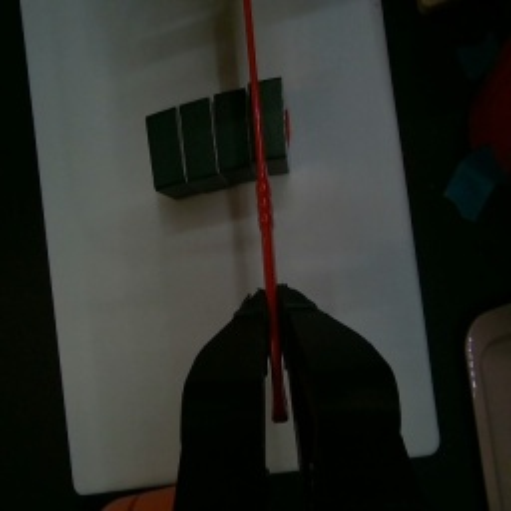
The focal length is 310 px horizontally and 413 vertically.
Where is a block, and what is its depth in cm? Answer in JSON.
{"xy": [166, 148], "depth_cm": 18.3}
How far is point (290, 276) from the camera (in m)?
0.205
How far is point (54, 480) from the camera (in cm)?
22.8
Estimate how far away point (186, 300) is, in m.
0.215
